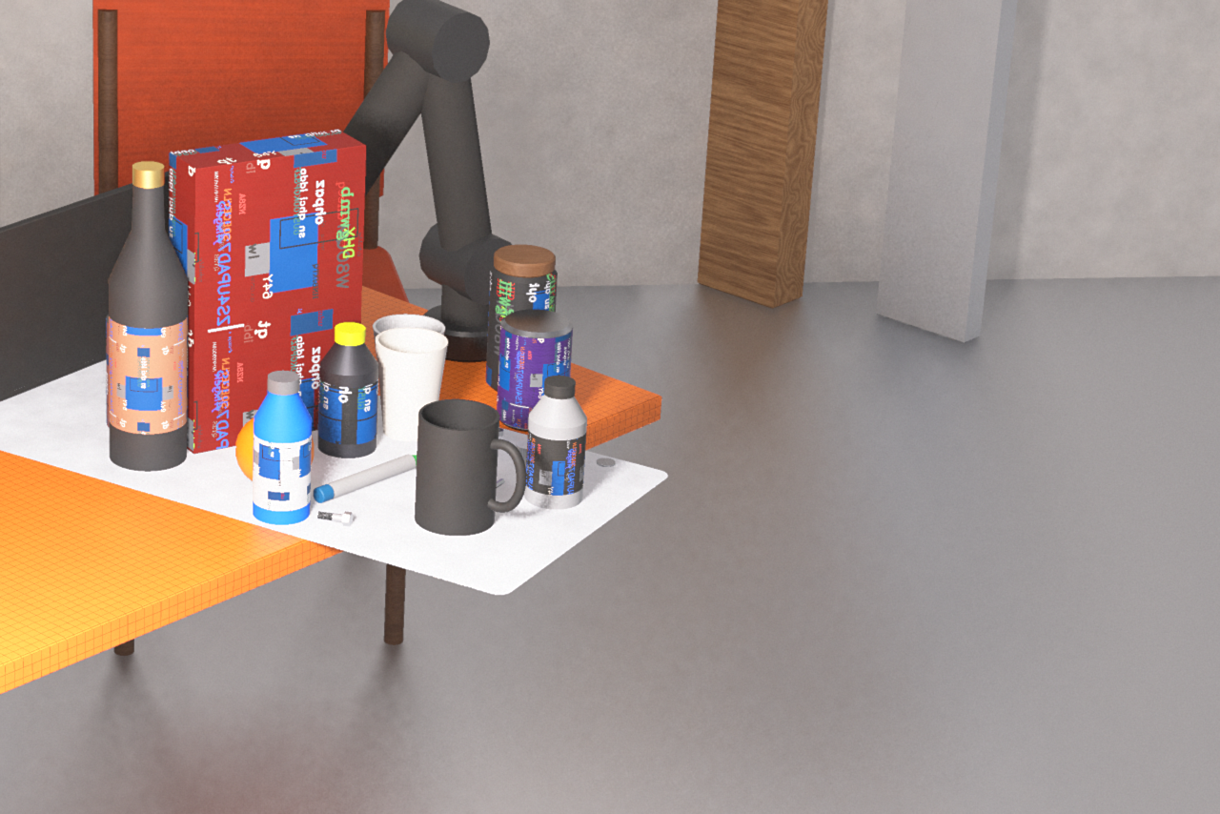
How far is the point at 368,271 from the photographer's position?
4447 mm

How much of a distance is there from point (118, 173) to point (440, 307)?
1.199 meters

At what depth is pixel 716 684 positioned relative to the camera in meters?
4.311

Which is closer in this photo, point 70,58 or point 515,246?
point 515,246

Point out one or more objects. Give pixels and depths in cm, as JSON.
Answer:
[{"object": "cup", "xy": [408, 376], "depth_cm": 307.4}]

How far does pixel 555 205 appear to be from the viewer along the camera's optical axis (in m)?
5.697

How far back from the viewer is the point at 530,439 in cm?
296.6

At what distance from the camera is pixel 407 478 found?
3.023m

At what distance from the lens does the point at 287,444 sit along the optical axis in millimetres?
2876

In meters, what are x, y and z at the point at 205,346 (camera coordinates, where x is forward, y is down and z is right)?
(3.010, -0.059, -0.397)

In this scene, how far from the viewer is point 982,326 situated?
569.5 cm

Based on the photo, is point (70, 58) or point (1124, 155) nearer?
point (70, 58)

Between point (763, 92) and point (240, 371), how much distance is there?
8.803 feet

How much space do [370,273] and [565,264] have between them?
4.379 ft

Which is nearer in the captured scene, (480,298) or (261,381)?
(261,381)

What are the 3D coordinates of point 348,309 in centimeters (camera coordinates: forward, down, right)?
(309.0, -9.8, -26.3)

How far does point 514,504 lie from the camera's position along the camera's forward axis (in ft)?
9.510

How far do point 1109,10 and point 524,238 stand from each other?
118.0cm
